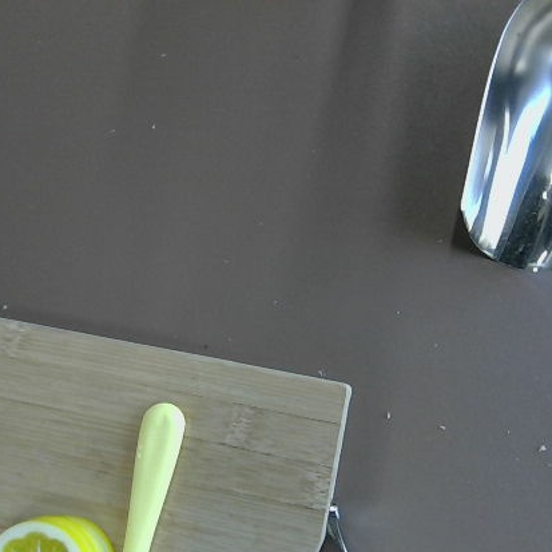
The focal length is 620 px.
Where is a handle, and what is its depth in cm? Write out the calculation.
Location: (163, 424)
Endpoints: (131, 489), (164, 497)
Apparent size = sqrt((164 - 131)^2 + (497 - 489)^2) = 34 px
Real size ≈ 1.8 cm
Depth = focal length * real size / apparent size = 620 * 1.8 / 34 = 32.8 cm
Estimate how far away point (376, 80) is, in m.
0.34
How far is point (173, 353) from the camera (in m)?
0.33
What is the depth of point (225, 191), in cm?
34.9
